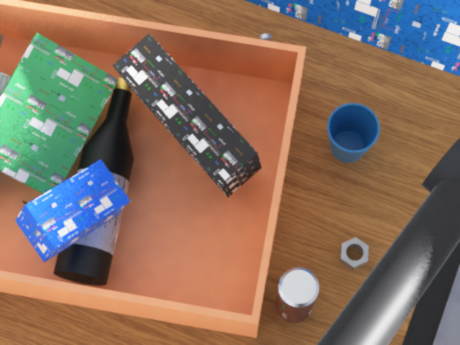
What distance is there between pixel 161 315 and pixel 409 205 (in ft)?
1.307

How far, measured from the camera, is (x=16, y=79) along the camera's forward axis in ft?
4.754

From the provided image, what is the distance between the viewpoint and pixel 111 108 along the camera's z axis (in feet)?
4.954

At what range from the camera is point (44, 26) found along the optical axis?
5.052 feet

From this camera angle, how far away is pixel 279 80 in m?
1.571

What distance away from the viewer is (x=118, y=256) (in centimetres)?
149.6

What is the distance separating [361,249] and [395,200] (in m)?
0.093

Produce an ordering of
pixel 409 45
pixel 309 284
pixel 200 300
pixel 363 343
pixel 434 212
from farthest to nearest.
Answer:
pixel 409 45, pixel 200 300, pixel 309 284, pixel 434 212, pixel 363 343

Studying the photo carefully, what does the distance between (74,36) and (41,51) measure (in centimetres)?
10.5

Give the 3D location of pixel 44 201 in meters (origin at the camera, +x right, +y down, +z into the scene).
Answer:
(-0.240, 0.038, 1.344)

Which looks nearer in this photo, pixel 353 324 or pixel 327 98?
pixel 353 324

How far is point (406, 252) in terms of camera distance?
1105 mm

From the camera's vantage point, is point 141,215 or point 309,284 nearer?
point 309,284

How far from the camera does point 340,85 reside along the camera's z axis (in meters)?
1.576

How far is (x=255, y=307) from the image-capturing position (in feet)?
4.442

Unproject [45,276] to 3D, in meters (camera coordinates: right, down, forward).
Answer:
(-0.265, 0.149, 1.488)

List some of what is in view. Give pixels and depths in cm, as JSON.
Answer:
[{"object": "nut", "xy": [357, 245], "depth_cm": 148.6}, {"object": "cup", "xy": [352, 131], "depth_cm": 154.9}]

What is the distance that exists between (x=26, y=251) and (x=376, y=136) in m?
0.529
